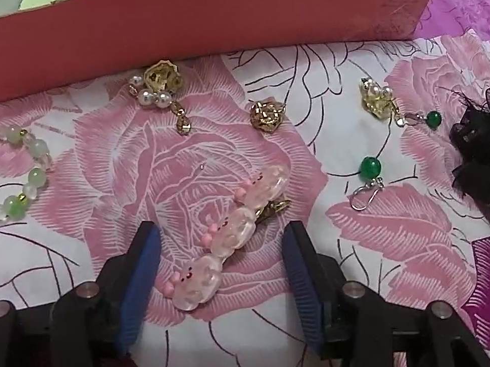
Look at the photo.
The direction the pink box at (132, 24) must move sideways to be horizontally centred in the image is right.
direction to move the pale pink hair clip to reach the small gold charm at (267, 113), left or right: right
Looking at the image, the pink box at (132, 24) is positioned relative to the pale pink hair clip in this vertical direction: up.
